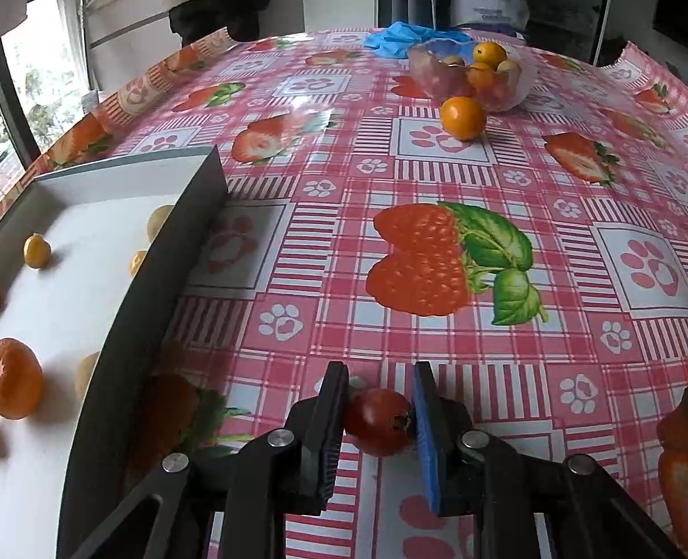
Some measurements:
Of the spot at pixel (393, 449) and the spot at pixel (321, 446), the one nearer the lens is the spot at pixel (321, 446).
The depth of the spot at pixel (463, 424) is three inches.
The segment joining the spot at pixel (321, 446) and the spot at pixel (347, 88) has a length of fourteen inches.
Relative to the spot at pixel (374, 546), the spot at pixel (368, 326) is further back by two inches.
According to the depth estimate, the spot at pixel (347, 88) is thirteen inches from the camera.
